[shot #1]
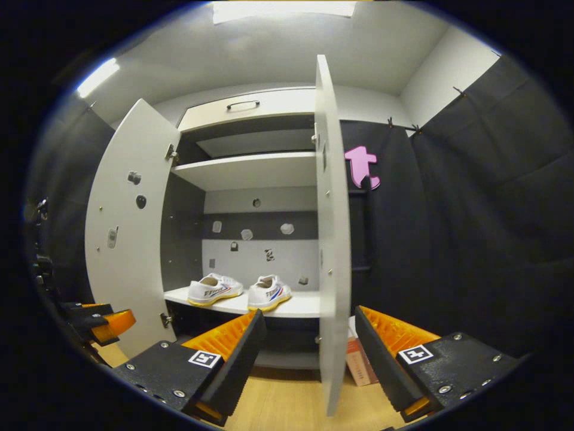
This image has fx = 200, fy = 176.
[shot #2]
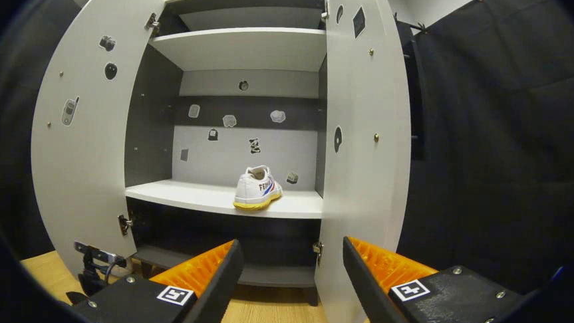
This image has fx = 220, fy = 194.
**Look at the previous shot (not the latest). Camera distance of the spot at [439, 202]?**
73.8 centimeters

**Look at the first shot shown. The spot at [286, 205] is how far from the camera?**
75.3 centimeters

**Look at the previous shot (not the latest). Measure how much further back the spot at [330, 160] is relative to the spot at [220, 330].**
9.1 centimeters

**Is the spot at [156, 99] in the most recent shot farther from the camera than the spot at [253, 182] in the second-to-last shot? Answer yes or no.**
no

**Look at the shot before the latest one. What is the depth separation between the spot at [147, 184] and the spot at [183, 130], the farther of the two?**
11.7 centimeters

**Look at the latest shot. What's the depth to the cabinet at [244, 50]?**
51.9 centimeters

